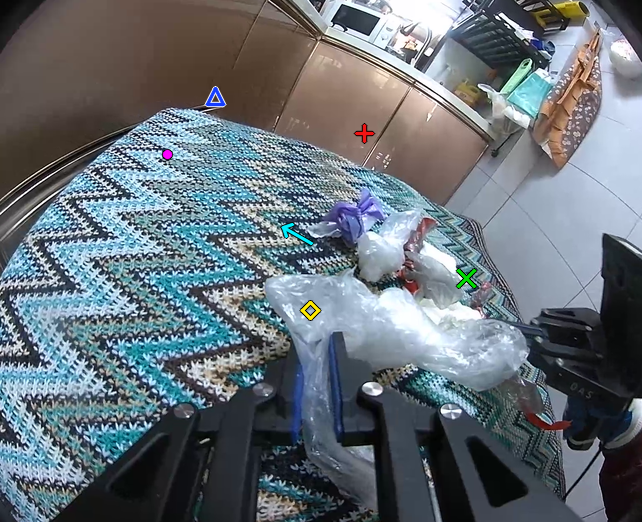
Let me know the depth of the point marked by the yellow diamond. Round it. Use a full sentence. In camera coordinates, the point marked by the yellow diamond has a depth of 0.12 metres.
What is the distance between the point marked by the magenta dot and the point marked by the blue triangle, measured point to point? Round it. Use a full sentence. The distance separating the point marked by the magenta dot and the point marked by the blue triangle is roughly 0.40 metres.
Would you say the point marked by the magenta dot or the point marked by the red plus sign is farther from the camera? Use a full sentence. Seen from the camera, of the point marked by the magenta dot and the point marked by the red plus sign the further one is the point marked by the red plus sign.
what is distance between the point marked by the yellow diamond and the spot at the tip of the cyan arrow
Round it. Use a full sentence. The straight-line distance between the point marked by the yellow diamond and the spot at the tip of the cyan arrow is 0.10 metres.
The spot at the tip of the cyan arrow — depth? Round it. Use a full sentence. The z-distance from the camera to the spot at the tip of the cyan arrow is 0.20 metres.
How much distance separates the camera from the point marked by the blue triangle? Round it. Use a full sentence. In this image, the depth of the point marked by the blue triangle is roughly 0.46 metres.
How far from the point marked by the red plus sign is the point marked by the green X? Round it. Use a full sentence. Between the point marked by the green X and the point marked by the red plus sign, the distance is 0.93 metres.
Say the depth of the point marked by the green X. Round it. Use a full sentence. The camera is separated from the point marked by the green X by 0.31 metres.
